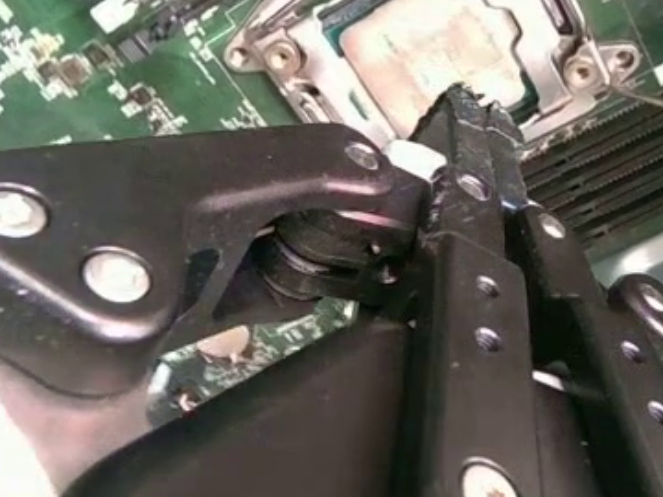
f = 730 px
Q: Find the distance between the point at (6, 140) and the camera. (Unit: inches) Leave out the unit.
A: 9.2
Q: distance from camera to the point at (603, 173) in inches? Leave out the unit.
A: 8.5
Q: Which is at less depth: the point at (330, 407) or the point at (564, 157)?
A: point at (330, 407)
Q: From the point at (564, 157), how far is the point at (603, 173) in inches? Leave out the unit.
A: 0.6
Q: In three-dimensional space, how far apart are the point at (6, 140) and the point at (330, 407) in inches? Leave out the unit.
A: 7.6
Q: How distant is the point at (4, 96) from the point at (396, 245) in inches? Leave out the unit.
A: 6.3
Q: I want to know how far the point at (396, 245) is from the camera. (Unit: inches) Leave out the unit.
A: 4.4
